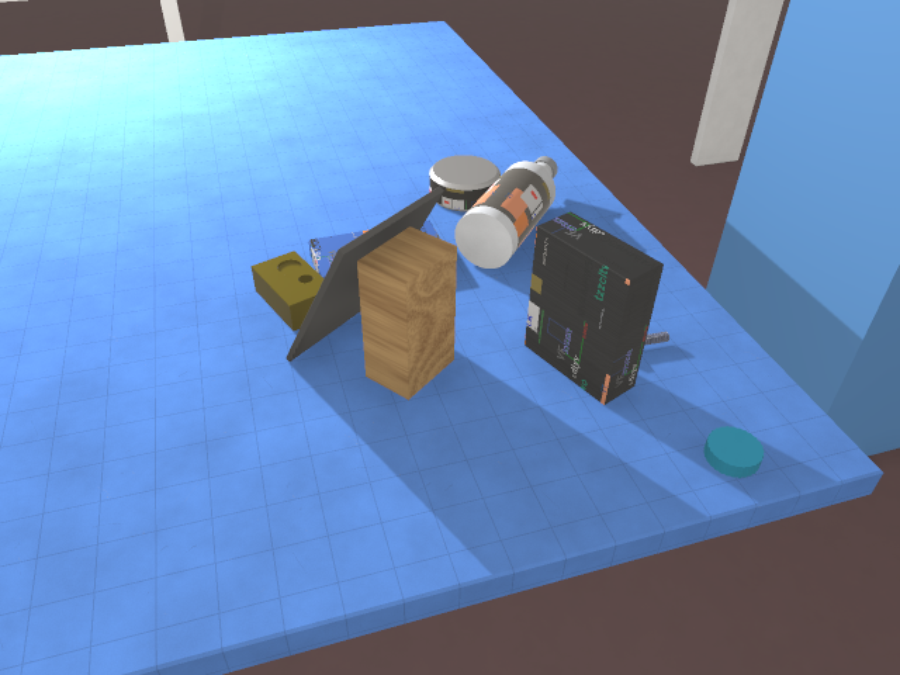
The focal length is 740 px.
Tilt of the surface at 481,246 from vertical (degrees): 0°
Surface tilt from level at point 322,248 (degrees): 0°
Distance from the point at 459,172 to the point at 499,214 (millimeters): 153 millimetres
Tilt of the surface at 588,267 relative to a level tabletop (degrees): 89°
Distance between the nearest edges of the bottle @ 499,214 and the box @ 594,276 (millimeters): 96 millimetres
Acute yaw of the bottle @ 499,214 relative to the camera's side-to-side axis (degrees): 64°
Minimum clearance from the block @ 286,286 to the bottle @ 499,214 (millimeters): 149 millimetres
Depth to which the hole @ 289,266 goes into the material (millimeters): 3 millimetres
